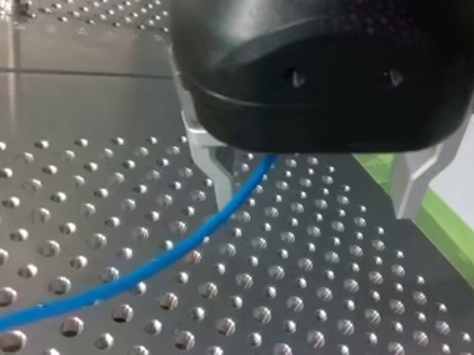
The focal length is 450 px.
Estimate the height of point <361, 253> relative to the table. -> 0.0 cm
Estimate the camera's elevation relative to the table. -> 17.9 cm
